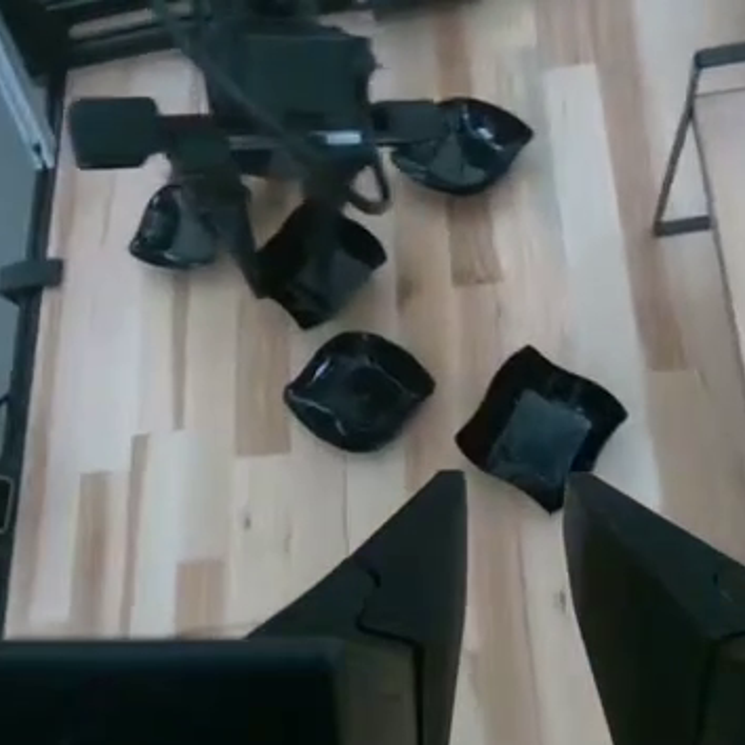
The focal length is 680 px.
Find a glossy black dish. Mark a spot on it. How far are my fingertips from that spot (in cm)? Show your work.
Where the fingertips would meet: pixel (515, 498), depth ~ 10.9 cm
Glossy black dish: pixel (531, 438), depth ~ 45.2 cm
Forward = object depth - fingertip depth = 45.2 - 10.9 = 34.3 cm
Right of the fingertips ~ 4.4 cm
Down from the fingertips ~ 1.9 cm
Straight-line distance = sqrt(forward**2 + right**2 + down**2) = sqrt(34.3**2 + 4.4**2 + 1.9**2) = 34.6 cm
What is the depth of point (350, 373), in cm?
49.1
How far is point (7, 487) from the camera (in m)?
0.533
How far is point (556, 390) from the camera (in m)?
0.456
